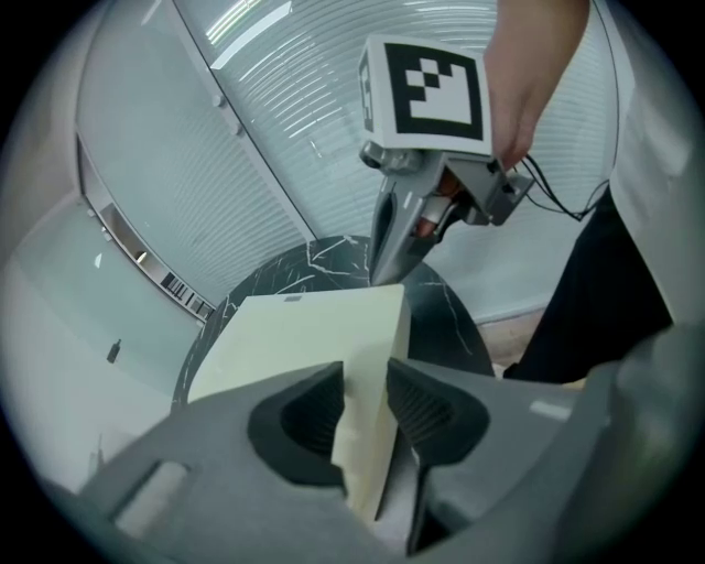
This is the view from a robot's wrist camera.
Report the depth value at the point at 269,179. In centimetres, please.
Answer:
37.8
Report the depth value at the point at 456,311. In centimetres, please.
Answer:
20.1
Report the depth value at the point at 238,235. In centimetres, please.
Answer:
55.3
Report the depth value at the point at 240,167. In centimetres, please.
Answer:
36.9
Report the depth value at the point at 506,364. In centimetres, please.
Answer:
62.0
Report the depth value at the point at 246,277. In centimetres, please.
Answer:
74.3
